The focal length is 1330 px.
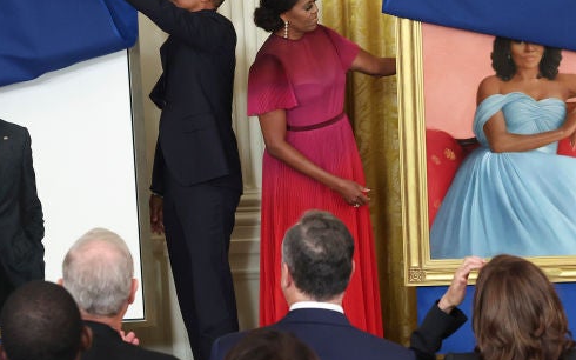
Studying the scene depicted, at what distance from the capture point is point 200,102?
5.31 meters

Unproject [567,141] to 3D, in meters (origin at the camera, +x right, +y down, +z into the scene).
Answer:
(1.01, -0.14, 4.88)

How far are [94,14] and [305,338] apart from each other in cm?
234

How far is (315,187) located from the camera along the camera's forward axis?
5.37 meters

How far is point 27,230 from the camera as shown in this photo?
5147 mm

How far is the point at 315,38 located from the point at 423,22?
581mm

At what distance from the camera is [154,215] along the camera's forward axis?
5721 millimetres

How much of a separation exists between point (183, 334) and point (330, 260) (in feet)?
9.63

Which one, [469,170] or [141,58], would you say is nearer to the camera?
[469,170]

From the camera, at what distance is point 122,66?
5086 mm

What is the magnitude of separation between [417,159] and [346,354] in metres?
2.06

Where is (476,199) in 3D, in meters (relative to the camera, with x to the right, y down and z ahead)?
(0.70, 0.07, 4.94)

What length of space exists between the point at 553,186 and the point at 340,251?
194 cm

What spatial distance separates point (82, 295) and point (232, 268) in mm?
2793

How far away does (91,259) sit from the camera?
10.5 feet

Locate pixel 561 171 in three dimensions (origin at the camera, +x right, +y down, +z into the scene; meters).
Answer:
(0.99, -0.03, 4.89)

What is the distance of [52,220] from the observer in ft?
16.9

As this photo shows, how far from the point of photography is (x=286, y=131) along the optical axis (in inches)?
212

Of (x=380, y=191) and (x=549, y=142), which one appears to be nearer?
(x=549, y=142)

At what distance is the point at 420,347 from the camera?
11.3 ft
